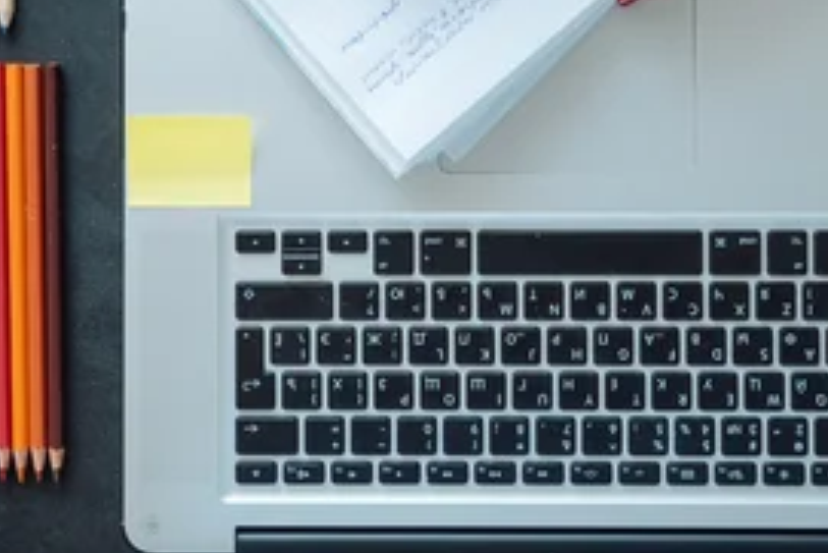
1. Tell me how far into the scene the laptop keyboard seen at x=572, y=358 sits, measured from the camera. Report lengths in mm.
Looks like 884 mm.
2. Figure out the length of the wooden pencil seen at x=16, y=267. Report lengths in mm.
175 mm end to end.
